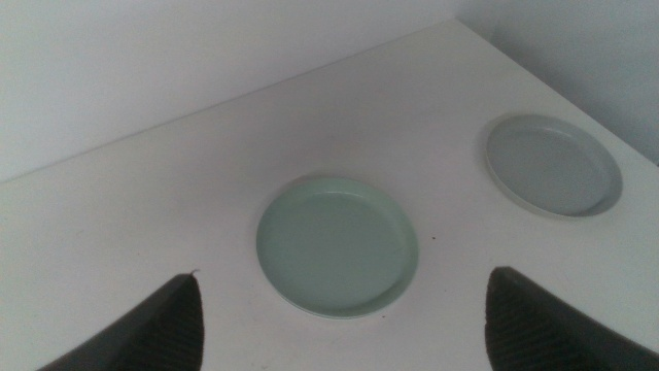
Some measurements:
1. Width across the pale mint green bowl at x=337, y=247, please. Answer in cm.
Maybe 18.1 cm.
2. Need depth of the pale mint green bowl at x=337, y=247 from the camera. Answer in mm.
That's 537 mm.
